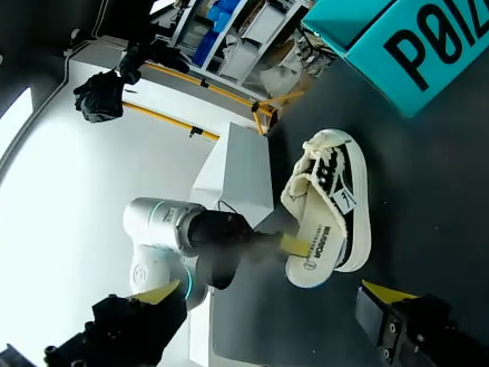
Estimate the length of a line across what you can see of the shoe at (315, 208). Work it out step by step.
True span ≈ 12.3 cm
Edges: (287, 210), (366, 205)
Span in pixels = sqrt((366 - 287)^2 + (210 - 205)^2) = 79 px
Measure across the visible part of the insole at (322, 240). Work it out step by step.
True span ≈ 6.4 cm
Edges: (297, 233), (341, 246)
Span in pixels = sqrt((341 - 297)^2 + (246 - 233)^2) = 46 px
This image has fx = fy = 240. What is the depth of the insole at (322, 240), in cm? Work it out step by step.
Depth = focal length * true span / span in pixels = 240 * 6.4 / 46 = 33.4 cm
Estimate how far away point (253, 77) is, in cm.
244.4
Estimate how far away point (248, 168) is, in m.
0.62
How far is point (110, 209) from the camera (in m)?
1.40
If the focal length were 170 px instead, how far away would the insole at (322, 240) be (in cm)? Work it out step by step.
Depth = focal length * true span / span in pixels = 170 * 6.4 / 46 = 23.7 cm
